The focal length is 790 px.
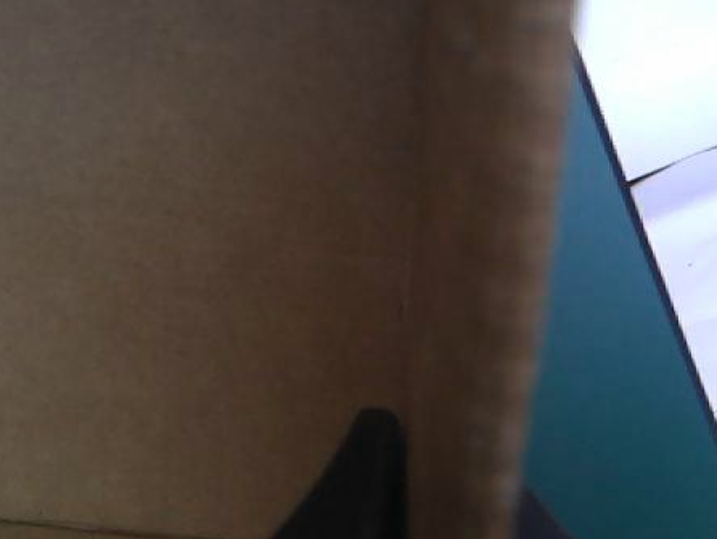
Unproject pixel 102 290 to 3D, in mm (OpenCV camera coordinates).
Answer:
(-56, 5, 180)

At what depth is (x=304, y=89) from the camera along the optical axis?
16.2 cm

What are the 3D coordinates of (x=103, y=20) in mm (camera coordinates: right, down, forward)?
(-51, -50, 164)

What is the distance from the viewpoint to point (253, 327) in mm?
176

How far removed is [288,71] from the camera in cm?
16.2

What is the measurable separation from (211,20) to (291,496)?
0.10 metres

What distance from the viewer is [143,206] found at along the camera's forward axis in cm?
17.3

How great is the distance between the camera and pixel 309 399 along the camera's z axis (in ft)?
0.58

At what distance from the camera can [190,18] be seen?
0.528 ft

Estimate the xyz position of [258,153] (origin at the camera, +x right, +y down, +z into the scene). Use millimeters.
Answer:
(-21, -24, 167)

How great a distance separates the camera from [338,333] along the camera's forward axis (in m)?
0.17

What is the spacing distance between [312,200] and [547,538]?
99 millimetres

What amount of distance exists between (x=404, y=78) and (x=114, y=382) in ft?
0.31

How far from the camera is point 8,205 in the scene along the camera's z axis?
177 millimetres

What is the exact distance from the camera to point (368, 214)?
16.6 cm

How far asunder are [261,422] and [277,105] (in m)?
0.07
